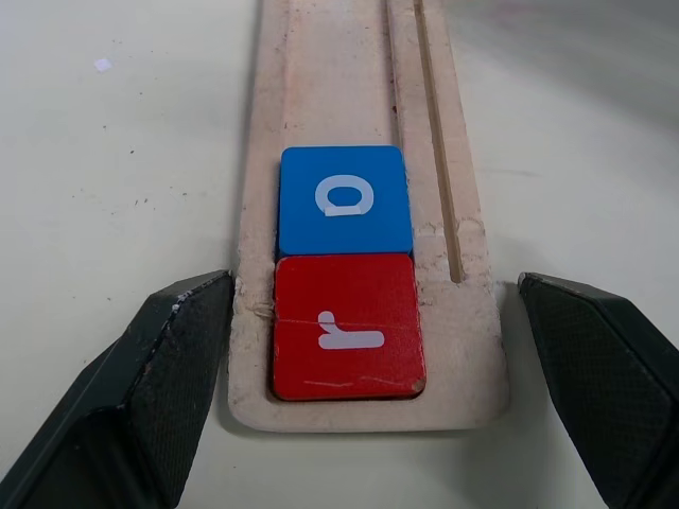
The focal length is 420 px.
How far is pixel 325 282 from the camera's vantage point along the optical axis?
0.092 m

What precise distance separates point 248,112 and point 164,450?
97mm

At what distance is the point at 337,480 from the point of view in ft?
0.267

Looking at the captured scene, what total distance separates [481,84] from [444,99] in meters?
0.017

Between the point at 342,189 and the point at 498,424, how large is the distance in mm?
64

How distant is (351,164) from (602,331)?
6.5cm

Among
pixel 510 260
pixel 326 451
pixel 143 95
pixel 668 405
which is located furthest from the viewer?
pixel 143 95

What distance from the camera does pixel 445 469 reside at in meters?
0.084

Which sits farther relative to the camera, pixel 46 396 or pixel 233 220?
pixel 233 220

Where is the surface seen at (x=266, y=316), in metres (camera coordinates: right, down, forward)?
(-0.016, 0.014, 0.094)

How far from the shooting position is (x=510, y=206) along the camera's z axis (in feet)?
0.364

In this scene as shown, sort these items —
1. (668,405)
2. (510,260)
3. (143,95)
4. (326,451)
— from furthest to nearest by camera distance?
1. (143,95)
2. (510,260)
3. (326,451)
4. (668,405)

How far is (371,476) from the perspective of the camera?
3.22 inches

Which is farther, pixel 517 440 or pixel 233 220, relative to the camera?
pixel 233 220

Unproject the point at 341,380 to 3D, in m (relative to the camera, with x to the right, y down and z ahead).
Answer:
(0.000, 0.025, 0.084)

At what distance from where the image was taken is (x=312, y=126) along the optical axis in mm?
125

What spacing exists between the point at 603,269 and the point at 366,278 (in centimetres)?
6.1

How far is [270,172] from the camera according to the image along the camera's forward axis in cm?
11.2

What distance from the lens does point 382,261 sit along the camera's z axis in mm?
95

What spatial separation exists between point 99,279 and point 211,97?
0.065 m

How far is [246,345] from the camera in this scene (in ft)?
0.300

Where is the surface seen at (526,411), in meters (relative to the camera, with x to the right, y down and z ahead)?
(0.041, 0.034, 0.090)
